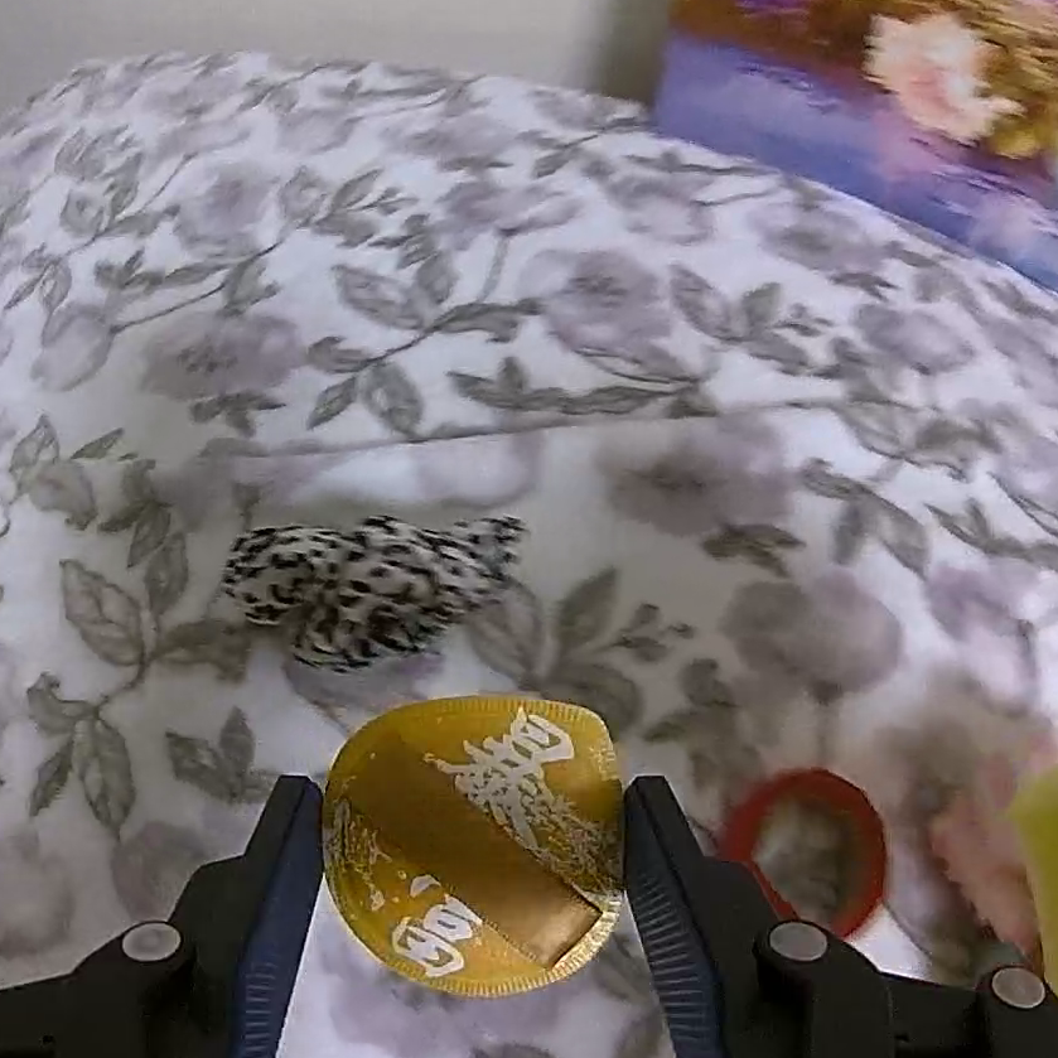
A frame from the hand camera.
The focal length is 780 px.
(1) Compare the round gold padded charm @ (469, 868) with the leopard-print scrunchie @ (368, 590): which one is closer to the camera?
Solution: The closer one is the round gold padded charm.
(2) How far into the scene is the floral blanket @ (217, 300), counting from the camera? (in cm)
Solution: It's roughly 33.6 cm from the lens.
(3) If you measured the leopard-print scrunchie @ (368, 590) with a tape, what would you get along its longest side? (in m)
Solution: Probably 0.083 m.
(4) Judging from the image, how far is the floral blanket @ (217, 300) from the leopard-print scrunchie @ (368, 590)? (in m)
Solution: ~0.205 m
